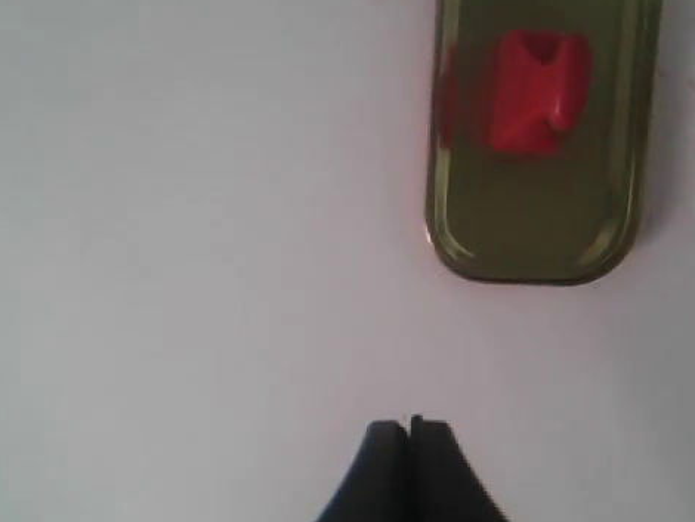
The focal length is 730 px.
Does the gold tin lid at (533, 218) appear on the left or right relative to the tool tip? Use a full sentence.
With the gripper as reference, the gold tin lid at (533, 218) sits to the right.
How far ahead of the fingertips, along the gripper's axis, is the gold tin lid at (533, 218)? Use a full sentence.
In the gripper's forward direction, the gap from the tips to the gold tin lid at (533, 218) measures 17.3 cm.
